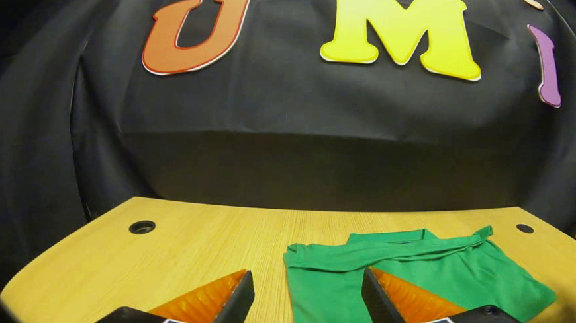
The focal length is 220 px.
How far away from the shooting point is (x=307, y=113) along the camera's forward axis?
14.86 inches

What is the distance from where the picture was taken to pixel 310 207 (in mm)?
430

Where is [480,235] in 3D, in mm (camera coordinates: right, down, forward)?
(371, 151, 258)

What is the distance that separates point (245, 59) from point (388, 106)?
297 mm

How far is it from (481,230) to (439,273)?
0.197 meters

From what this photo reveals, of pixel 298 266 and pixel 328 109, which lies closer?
pixel 298 266

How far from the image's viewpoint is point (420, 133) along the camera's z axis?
0.348 meters

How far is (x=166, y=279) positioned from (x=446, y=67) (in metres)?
0.640

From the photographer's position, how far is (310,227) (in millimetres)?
367

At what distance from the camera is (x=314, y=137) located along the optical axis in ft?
1.250

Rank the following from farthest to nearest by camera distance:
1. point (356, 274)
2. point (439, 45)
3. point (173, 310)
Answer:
point (439, 45) > point (356, 274) > point (173, 310)

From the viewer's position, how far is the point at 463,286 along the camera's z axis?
15.3 cm

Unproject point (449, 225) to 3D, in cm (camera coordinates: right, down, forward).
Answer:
(33.6, 14.4, 32.8)

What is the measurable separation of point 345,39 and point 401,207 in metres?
0.418

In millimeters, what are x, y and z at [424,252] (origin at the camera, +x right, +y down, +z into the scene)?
(204, 152, 242)

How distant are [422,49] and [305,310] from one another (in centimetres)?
53.1

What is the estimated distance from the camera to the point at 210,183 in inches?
17.29

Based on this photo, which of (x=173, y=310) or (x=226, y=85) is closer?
(x=173, y=310)

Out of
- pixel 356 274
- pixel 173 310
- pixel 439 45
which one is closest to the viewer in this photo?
pixel 173 310

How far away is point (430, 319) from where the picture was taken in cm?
5.4

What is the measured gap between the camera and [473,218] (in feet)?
1.109

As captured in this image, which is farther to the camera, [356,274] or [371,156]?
[371,156]

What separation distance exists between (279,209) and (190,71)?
15.79 inches
